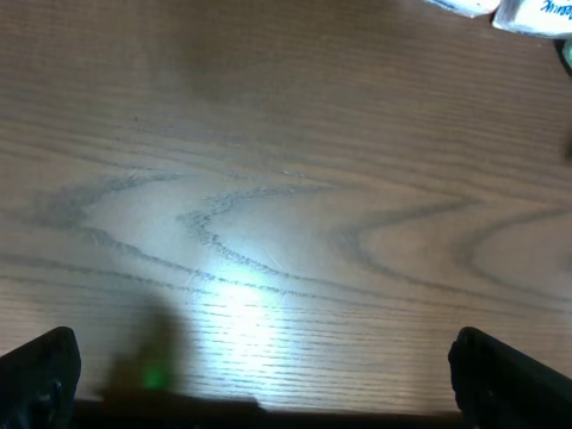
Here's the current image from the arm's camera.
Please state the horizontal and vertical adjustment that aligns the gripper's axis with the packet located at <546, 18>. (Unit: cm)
Right 17.1 cm, up 7.7 cm.
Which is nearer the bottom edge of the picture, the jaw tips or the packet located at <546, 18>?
The jaw tips.
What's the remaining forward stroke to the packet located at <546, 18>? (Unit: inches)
About 7.3 in.
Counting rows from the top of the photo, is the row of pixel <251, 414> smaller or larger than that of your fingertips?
Larger.
